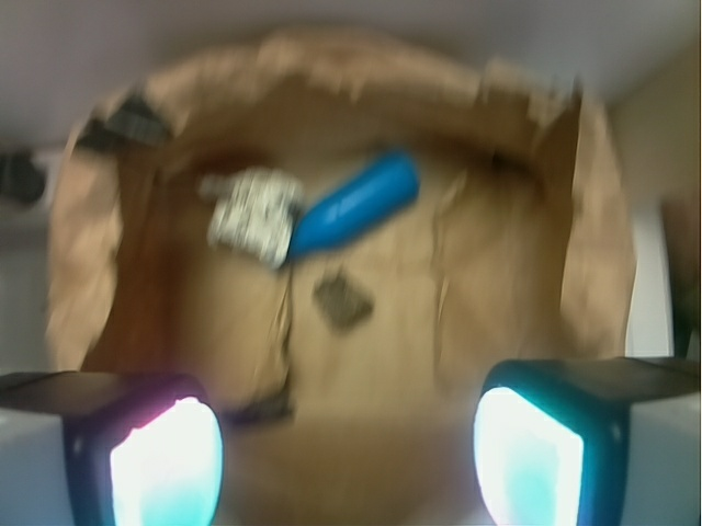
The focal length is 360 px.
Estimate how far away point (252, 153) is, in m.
0.251
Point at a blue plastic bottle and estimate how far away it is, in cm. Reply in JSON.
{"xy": [386, 186], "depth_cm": 23.1}
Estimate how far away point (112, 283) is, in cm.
14.5
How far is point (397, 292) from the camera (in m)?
0.252
